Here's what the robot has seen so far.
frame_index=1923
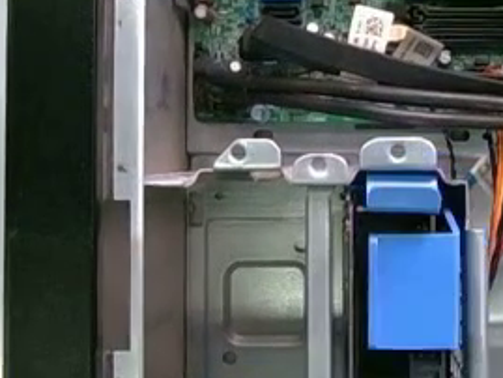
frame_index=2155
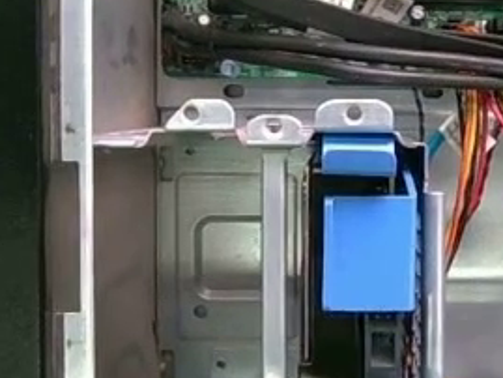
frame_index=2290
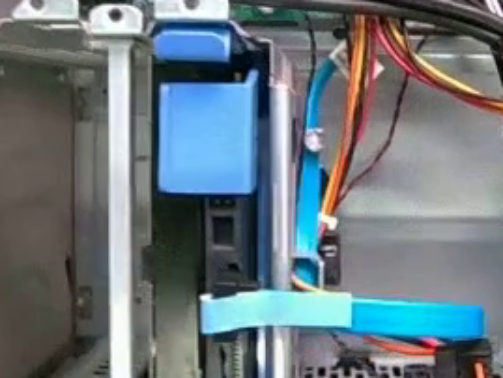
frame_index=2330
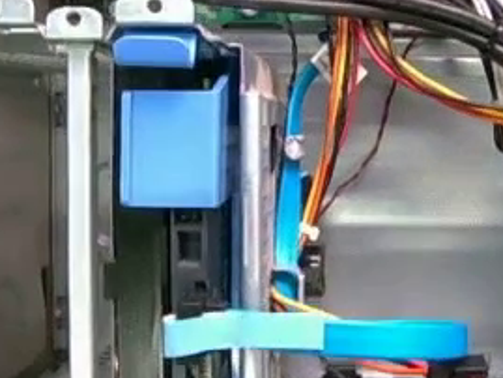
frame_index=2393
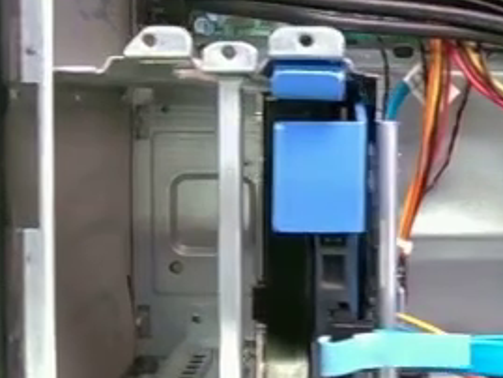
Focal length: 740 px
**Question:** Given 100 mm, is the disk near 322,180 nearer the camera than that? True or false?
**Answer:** False

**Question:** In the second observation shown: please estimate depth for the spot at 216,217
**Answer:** 325 mm

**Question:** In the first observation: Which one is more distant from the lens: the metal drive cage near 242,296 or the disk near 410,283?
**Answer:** The metal drive cage

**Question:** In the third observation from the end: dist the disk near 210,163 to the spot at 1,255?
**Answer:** 117 mm

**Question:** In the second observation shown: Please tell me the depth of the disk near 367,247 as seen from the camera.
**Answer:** 164 mm

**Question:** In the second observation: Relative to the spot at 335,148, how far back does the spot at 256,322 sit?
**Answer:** 167 mm

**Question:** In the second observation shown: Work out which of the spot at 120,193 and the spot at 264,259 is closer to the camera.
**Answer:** The spot at 264,259

